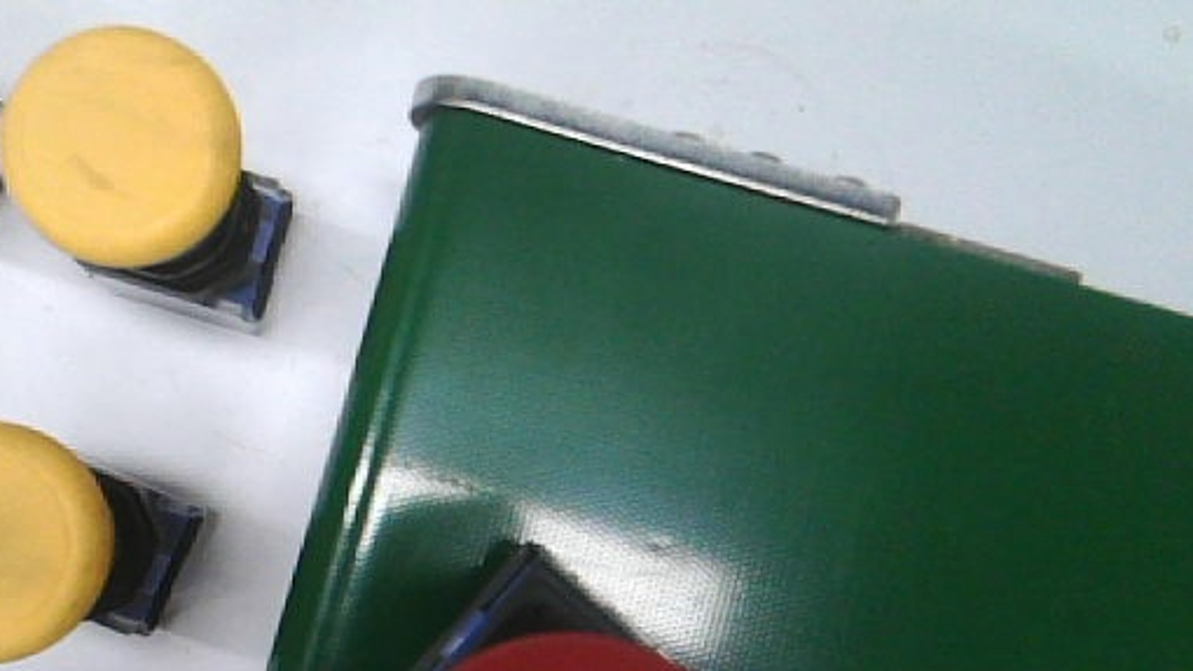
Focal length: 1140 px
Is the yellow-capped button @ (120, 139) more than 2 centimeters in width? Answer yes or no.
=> Yes
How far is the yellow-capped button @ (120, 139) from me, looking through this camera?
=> From the viewpoint of this photo, the yellow-capped button @ (120, 139) is 18.2 centimeters away.
